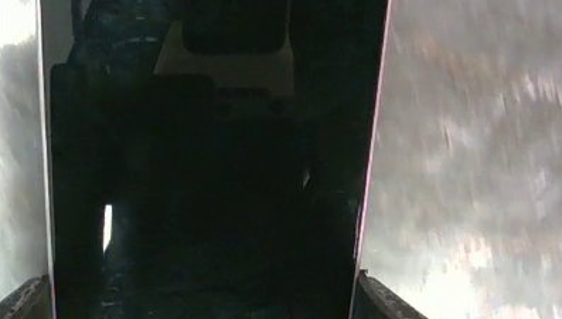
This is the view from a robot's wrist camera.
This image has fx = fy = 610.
What is the distance between the point at <225, 87> and the point at <391, 202>, measured point to point?
1: 121 millimeters
2: 58 millimeters
2: 58 millimeters
whats closer to the camera the point at <480, 138> or the point at <354, 128>
1: the point at <354, 128>
2: the point at <480, 138>
1: the point at <354, 128>
The point at <4, 104> and the point at <391, 202>: how much farther off is the second one?
1: 29 millimeters
2: 15 millimeters
1: 29 millimeters
I want to know how far the point at <225, 87> is from the camera.
1: 852 millimeters
2: 237 millimeters
3: 449 millimeters
4: 125 millimeters
4: 125 millimeters
What is the distance between the camera and the point at <220, 210>?
1: 273 millimeters
2: 574 millimeters
3: 130 millimeters
3: 130 millimeters
Give me the range from the camera to the point at <75, 29>.
1: 244 millimeters
2: 119 millimeters
2: 119 millimeters
